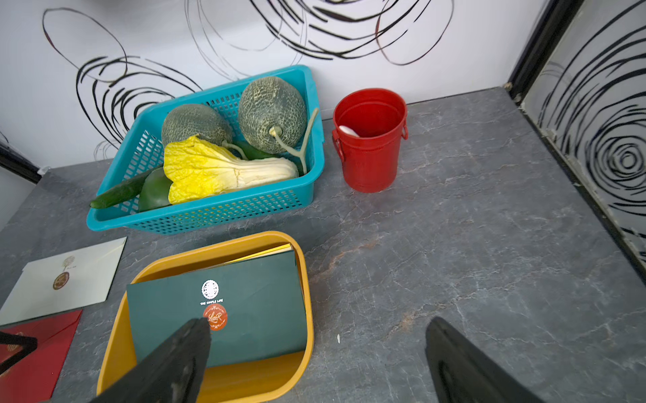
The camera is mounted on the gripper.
[request] By how much should the gripper move forward to bring its tips level with the green envelope at column 247, row 294? Give it in inches. Reply in plain English.
[reply] The along-axis distance from the fingertips to the green envelope at column 247, row 294 works out to 5.2 in.
[request] How far to the side of the end effector does the round orange seal at column 216, row 315 lie? Give it in inches. Reply in plain English.
[reply] The lateral move that lines the hand up with the round orange seal at column 216, row 315 is 4.9 in to the left.
[request] Which direction and how far sideways to align the fingertips with the green envelope at column 247, row 294? Give it in inches. Reply in plain English.
[reply] The lateral shift required before the jaws line up with the green envelope at column 247, row 294 is 3.3 in to the left.
